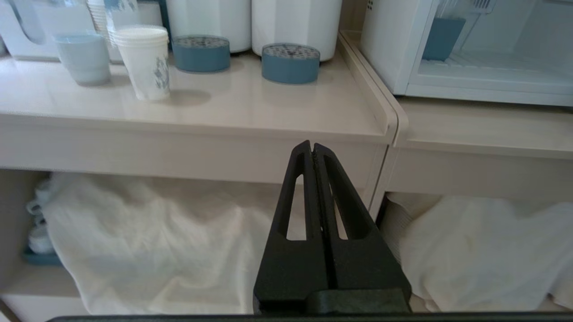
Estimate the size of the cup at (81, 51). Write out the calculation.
Real size ≈ 9.2 cm
Endpoints: (80, 33), (84, 85)
Size in the image = √((84 − 80)² + (85 − 33)²) = 52 px
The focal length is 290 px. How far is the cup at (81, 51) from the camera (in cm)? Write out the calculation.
Distance from the camera = focal length × real size ÷ size in the image = 290 × 9.2 ÷ 52 = 51.3 cm
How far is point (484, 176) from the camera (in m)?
0.459
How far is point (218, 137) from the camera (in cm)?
42.8
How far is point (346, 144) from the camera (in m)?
0.431
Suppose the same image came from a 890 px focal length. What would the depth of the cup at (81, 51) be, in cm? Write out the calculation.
Distance from the camera = focal length × real size ÷ size in the image = 890 × 9.2 ÷ 52 = 157.5 cm
